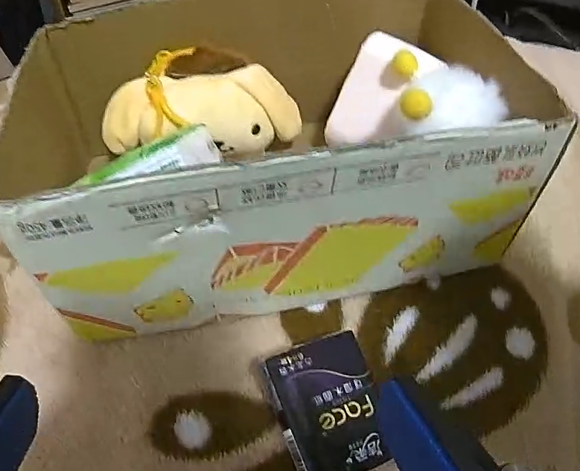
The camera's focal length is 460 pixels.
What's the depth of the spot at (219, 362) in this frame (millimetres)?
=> about 217 millimetres
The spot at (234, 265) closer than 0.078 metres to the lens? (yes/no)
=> no
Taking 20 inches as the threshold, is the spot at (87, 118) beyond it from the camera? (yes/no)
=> no
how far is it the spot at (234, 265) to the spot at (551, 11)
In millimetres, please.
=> about 1667 millimetres
